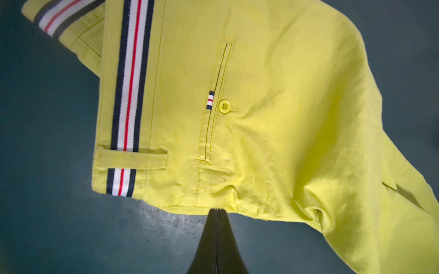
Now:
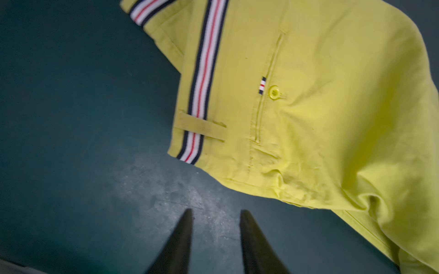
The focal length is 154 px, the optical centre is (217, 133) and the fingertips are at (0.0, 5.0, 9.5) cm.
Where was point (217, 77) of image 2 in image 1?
[148, 100]
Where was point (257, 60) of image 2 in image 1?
[201, 74]
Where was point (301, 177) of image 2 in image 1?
[255, 191]
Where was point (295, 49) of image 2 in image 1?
[244, 59]
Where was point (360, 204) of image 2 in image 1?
[308, 215]
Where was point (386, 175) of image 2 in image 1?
[328, 189]
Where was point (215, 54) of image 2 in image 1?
[142, 75]
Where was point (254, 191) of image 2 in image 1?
[206, 212]
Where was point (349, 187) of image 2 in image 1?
[299, 198]
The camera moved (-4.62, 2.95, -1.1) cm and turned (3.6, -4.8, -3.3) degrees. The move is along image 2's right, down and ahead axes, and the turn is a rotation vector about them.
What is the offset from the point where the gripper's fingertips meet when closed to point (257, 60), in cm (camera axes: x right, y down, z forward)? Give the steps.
Match in image 1: (201, 74)
Lens distortion: small
Corrected for the turn = (201, 74) rotated by (-3.6, 4.8, 3.3) degrees = (217, 85)
Shift in x = 217 - 257 = -40 px
Pixels from centre = 217 - 217 = 0 px
Depth = (focal length · move right - pixels from centre · move ahead) / shift = (154 · (-4.62) - 0 · (-1.1)) / (-40) = (-711.48 - 0) / (-40) = -711.48 / (-40) = 17.8 cm
Right of the camera ≈ 4.6 cm
Down from the camera ≈ -7.9 cm
From the fingertips = (right, down, depth) - fingertips = (4.6, -7.9, 17.8) - (0.0, 5.0, 9.5) = (4.6, -12.9, 8.3) cm
Is that point where the fingertips would close? no
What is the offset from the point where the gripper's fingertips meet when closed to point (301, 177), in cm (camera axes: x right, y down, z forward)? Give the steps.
Match in image 1: (255, 191)
Lens distortion: small
Corrected for the turn = (255, 191) rotated by (-3.6, 4.8, 3.3) degrees = (266, 207)
Shift in x = 266 - 301 = -35 px
Pixels from centre = 266 - 217 = 49 px
Depth = (focal length · move right - pixels from centre · move ahead) / shift = (154 · (-4.62) - 49 · (-1.1)) / (-35) = (-711.48 - (-53.9)) / (-35) = -657.58 / (-35) = 18.8 cm
Right of the camera ≈ 10.3 cm
Down from the camera ≈ 5.1 cm
From the fingertips = (right, down, depth) - fingertips = (10.3, 5.1, 18.8) - (0.0, 5.0, 9.5) = (10.3, 0.1, 9.3) cm
Is that point where the fingertips would close? no
